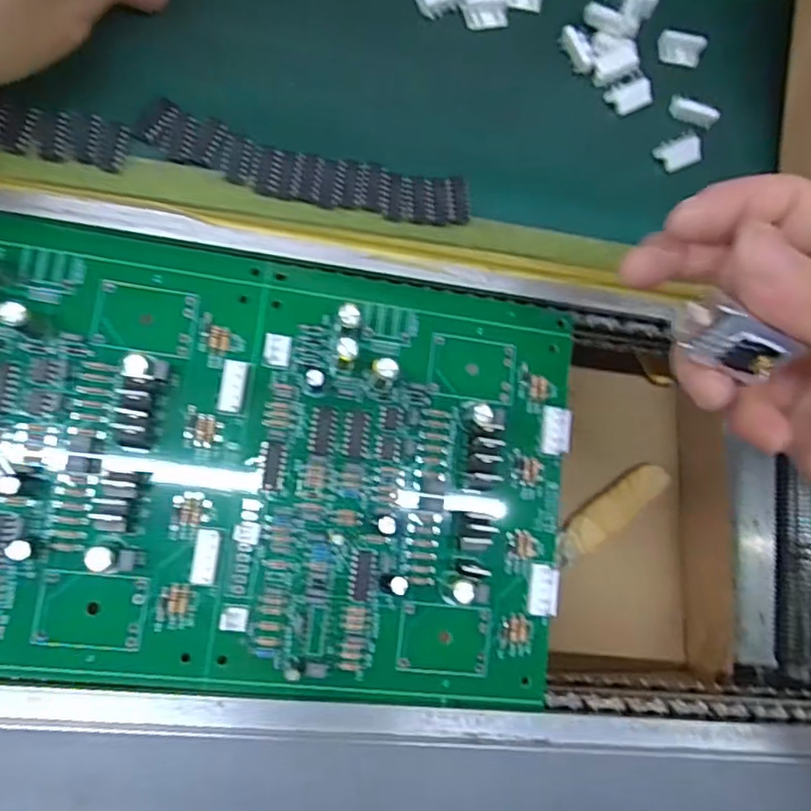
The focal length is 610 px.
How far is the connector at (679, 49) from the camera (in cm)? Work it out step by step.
Endpoints: (657, 39), (705, 49)
Real size: about 2.3 cm
Apparent size = sqrt((705 - 657)^2 + (49 - 39)^2) = 49 px
Depth = focal length * real size / apparent size = 610 * 2.3 / 49 = 28.6 cm
